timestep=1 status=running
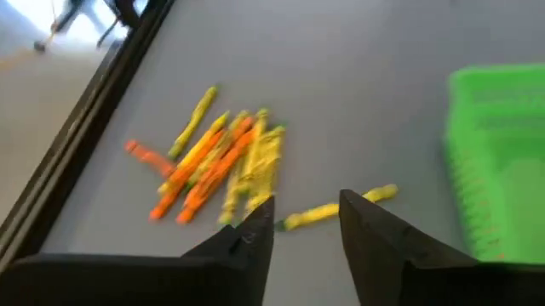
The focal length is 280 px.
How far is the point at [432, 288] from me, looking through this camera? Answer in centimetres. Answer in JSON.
{"answer_cm": 4.9}
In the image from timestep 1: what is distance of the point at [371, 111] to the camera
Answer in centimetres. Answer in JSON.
{"answer_cm": 23.8}
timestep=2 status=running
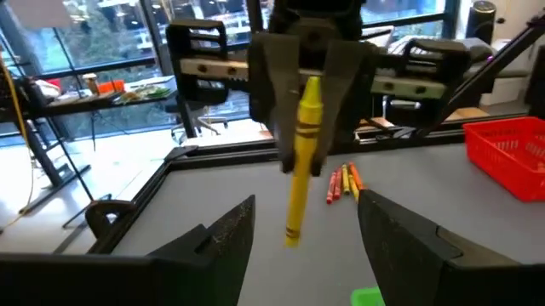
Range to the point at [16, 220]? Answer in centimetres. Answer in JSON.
{"answer_cm": 205.8}
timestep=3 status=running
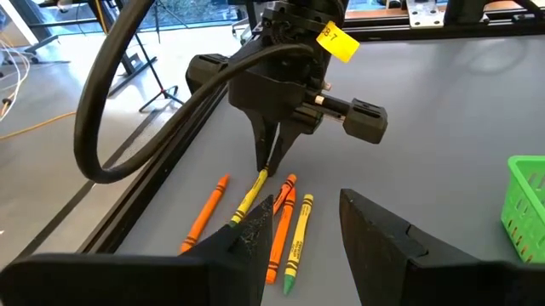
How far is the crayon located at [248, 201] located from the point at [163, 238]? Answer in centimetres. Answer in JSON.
{"answer_cm": 8.3}
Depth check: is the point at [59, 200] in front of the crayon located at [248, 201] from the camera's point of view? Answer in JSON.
{"answer": false}
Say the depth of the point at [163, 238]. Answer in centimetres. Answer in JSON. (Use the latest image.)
{"answer_cm": 25.0}
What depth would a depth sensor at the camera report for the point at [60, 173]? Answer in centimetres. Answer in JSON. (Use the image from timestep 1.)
{"answer_cm": 24.4}
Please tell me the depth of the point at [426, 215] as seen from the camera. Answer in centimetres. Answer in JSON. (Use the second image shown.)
{"answer_cm": 36.4}
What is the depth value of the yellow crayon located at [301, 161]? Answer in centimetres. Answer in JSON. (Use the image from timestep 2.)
{"answer_cm": 11.8}
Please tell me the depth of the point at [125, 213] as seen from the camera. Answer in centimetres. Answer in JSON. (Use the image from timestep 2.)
{"answer_cm": 43.9}
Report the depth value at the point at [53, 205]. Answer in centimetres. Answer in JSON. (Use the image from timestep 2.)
{"answer_cm": 218.8}
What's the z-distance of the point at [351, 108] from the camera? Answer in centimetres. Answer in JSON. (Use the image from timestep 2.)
{"answer_cm": 16.4}
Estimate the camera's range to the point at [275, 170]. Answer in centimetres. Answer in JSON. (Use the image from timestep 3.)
{"answer_cm": 28.6}
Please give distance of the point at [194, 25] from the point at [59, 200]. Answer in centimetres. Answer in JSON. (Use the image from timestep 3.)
{"answer_cm": 249.3}
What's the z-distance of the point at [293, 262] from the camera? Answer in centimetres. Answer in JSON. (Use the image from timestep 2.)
{"answer_cm": 32.6}
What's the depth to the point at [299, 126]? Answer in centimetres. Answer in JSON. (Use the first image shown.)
{"answer_cm": 24.3}
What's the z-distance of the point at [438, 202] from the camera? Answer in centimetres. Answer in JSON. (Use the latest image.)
{"answer_cm": 23.9}
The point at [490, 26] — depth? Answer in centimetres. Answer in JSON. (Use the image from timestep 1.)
{"answer_cm": 26.2}
